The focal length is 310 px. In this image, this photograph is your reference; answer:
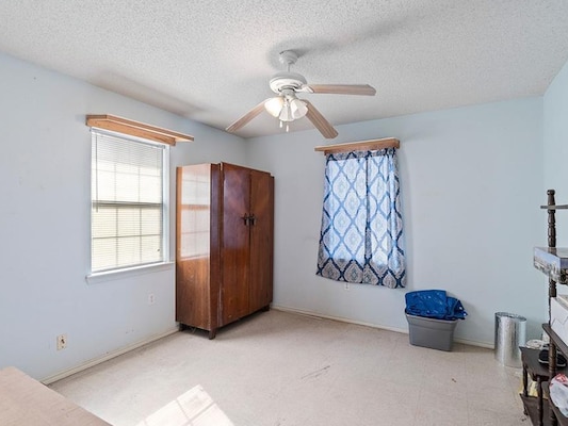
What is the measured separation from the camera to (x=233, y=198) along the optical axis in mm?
3601

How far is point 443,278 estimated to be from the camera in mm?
3235

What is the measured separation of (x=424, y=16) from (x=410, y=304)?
264 cm

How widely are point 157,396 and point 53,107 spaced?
92.3 inches

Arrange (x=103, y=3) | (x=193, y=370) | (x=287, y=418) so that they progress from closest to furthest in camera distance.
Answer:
1. (x=103, y=3)
2. (x=287, y=418)
3. (x=193, y=370)

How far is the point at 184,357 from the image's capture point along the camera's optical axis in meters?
2.89

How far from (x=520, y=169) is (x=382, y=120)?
1.49 m

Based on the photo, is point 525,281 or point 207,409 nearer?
point 207,409

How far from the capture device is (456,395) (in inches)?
87.2

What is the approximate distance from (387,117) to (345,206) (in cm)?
113

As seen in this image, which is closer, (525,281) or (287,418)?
(287,418)

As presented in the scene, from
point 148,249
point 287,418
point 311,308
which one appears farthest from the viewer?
point 311,308

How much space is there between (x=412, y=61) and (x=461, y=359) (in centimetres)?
258

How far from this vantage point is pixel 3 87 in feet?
7.41

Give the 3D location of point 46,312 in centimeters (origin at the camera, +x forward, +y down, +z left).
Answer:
(248, 76, 182)

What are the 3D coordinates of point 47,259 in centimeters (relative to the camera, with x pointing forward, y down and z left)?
(250, 36, 182)

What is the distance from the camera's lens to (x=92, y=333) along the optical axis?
277cm

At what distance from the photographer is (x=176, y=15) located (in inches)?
69.8

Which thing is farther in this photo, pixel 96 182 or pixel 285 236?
pixel 285 236

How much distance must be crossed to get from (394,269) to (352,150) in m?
1.45

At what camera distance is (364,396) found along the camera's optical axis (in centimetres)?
224

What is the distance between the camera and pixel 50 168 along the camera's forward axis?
2.52 m

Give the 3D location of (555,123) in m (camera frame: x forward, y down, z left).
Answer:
(2.43, -0.73, -2.21)
